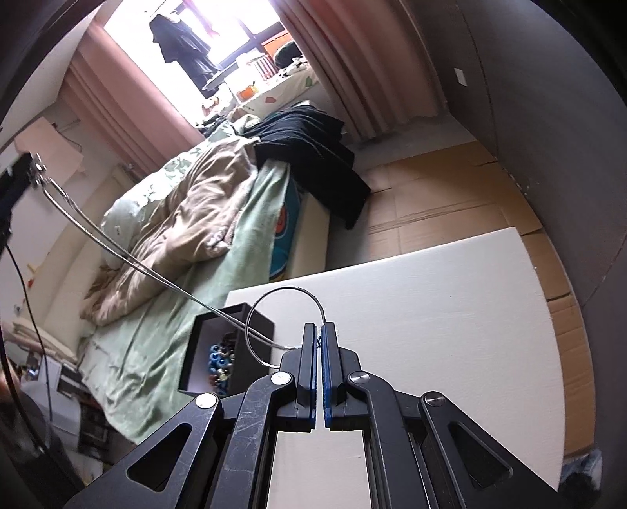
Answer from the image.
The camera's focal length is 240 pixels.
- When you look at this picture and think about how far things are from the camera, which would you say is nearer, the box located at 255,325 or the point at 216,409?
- The point at 216,409 is closer to the camera.
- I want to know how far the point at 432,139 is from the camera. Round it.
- Around 44 inches.
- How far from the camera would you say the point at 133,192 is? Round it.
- It's about 42 inches away.
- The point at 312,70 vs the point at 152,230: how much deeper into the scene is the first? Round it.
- 7 inches more distance.
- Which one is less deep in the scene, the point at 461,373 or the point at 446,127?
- The point at 461,373, it seems.
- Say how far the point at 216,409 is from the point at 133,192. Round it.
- Straight line: 60 inches.
